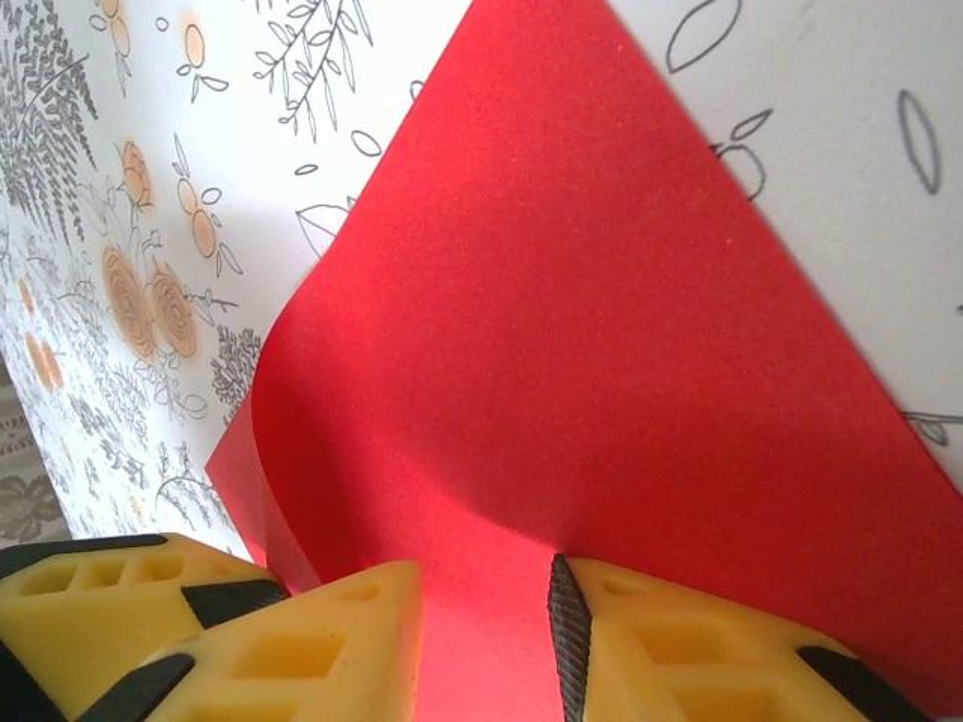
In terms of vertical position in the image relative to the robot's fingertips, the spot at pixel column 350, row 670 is further down.
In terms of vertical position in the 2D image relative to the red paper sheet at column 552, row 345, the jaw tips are further down.
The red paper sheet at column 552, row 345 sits 41 mm from the gripper's fingertips.
